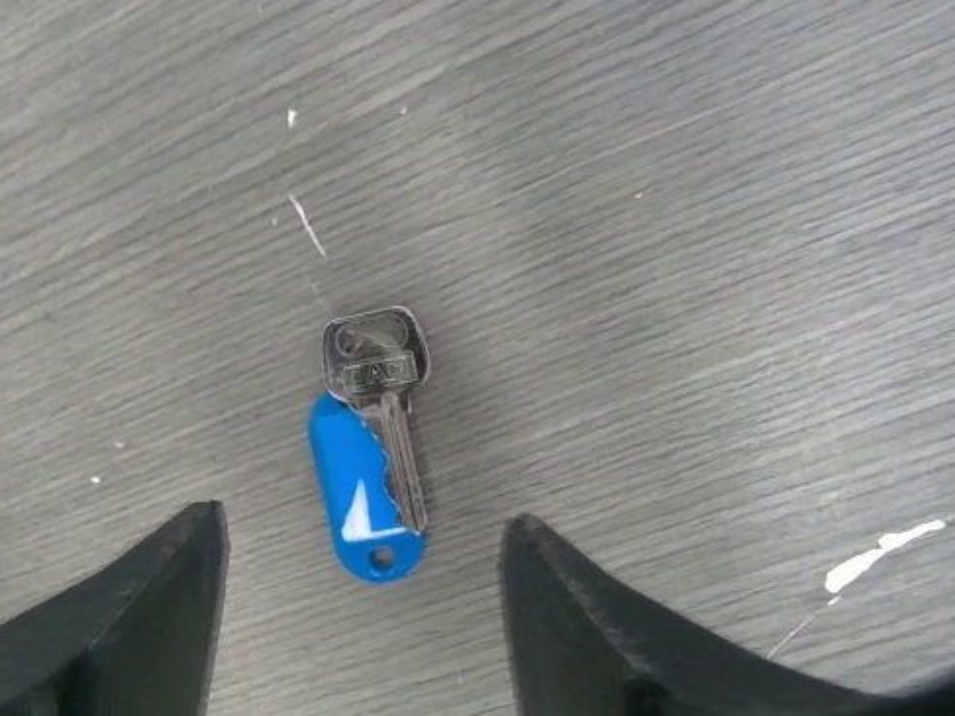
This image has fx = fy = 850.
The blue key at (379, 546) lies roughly 5.6 cm from the fingertips.
